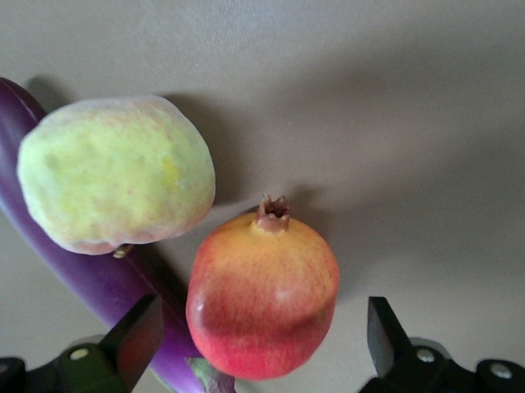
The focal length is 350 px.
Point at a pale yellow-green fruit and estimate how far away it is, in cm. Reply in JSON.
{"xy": [115, 172], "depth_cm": 13.2}
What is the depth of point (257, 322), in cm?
14.2
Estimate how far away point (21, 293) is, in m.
0.239
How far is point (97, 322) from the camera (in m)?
0.239
